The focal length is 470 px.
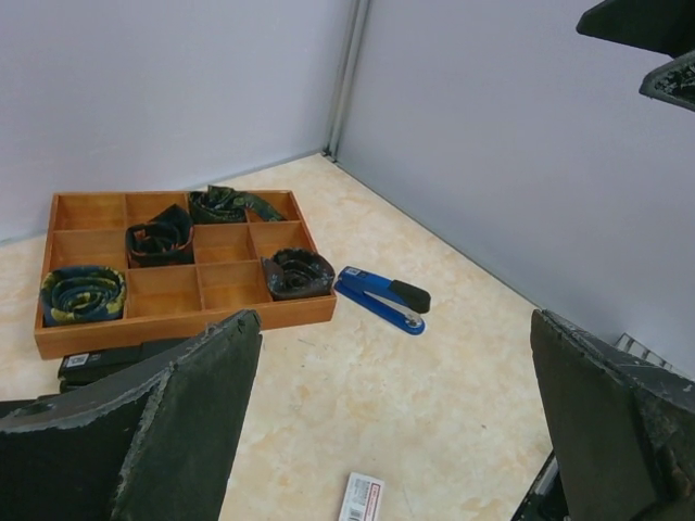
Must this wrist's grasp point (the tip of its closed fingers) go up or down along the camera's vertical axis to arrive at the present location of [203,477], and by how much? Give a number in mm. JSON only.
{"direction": "down", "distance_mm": 30}

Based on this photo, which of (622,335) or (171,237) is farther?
(622,335)

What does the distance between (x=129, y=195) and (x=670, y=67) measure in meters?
0.703

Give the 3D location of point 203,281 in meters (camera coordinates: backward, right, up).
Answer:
(-0.668, -0.196, -0.029)

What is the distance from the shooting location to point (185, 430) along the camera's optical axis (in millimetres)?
100

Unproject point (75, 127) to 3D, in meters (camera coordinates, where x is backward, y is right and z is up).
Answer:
(-0.674, -0.369, 0.182)

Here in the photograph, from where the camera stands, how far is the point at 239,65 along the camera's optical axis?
0.797 m

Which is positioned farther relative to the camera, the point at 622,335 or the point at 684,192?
the point at 622,335

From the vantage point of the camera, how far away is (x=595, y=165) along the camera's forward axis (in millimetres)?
714

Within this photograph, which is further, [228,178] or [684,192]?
[228,178]

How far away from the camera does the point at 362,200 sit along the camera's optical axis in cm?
93.8

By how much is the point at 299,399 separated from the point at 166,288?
0.233 metres

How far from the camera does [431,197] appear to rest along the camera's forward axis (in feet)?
3.152

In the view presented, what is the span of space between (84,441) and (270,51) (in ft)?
2.810

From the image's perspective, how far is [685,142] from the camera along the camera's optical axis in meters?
0.615

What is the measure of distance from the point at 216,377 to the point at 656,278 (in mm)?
800

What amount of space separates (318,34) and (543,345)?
0.882 m

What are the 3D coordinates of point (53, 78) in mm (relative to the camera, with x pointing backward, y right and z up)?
(-619, -364, 227)

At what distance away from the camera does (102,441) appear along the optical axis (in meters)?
0.073

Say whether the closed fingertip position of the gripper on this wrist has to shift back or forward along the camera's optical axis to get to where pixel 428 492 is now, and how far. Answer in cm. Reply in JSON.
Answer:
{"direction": "forward", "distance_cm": 37.4}

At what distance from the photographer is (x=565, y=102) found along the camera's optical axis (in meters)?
0.710

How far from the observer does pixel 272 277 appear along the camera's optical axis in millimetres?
639

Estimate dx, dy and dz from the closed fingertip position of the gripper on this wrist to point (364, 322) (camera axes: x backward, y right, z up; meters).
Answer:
(-0.547, 0.011, -0.073)

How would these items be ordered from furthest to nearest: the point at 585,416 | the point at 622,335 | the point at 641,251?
the point at 622,335, the point at 641,251, the point at 585,416

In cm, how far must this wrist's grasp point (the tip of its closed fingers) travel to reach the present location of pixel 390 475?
44.4

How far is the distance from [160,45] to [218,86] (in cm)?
12.2

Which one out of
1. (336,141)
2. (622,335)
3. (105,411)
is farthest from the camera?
(336,141)
